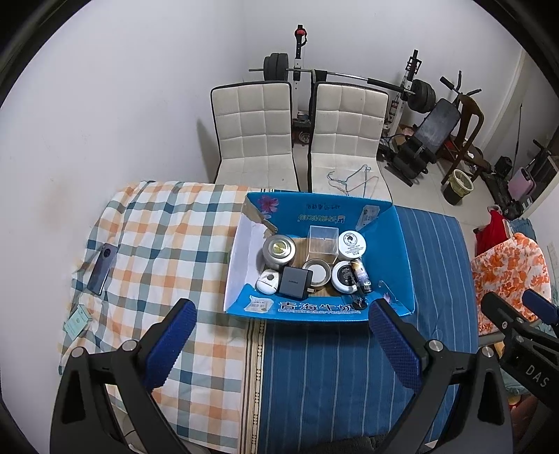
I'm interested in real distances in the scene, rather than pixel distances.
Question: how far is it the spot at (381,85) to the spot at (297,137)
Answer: About 940 mm, straight-line.

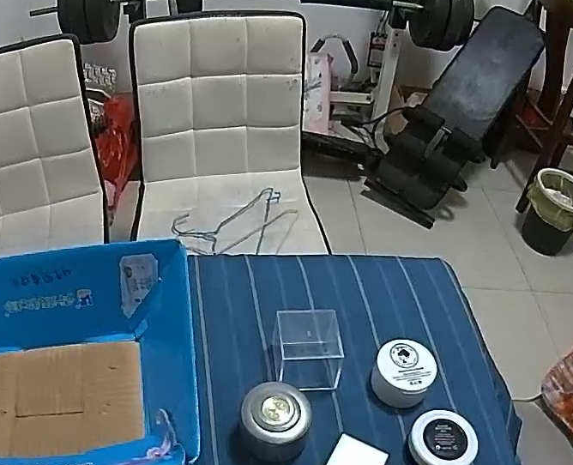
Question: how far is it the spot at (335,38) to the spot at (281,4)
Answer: About 295 mm, straight-line.

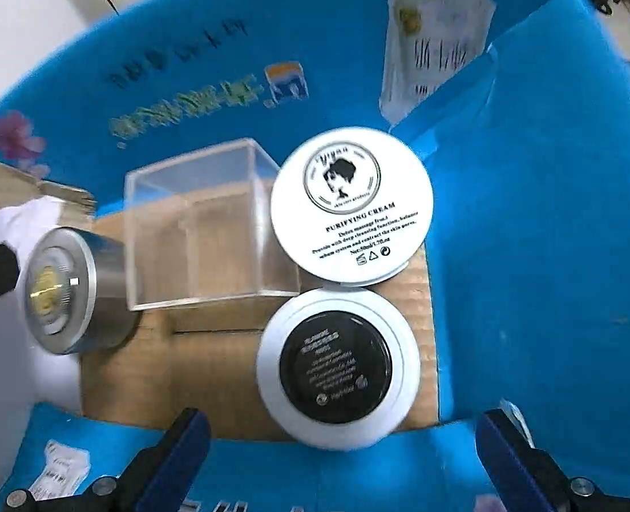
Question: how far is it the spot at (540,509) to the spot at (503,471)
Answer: About 21 mm, straight-line.

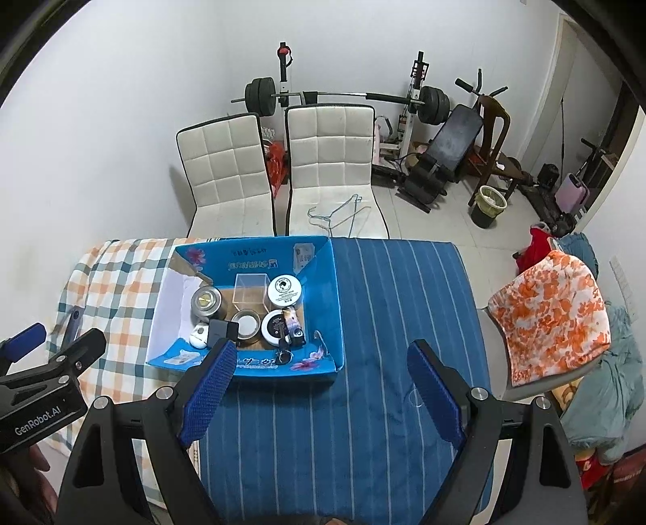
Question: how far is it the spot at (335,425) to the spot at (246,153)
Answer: About 1100 mm, straight-line.

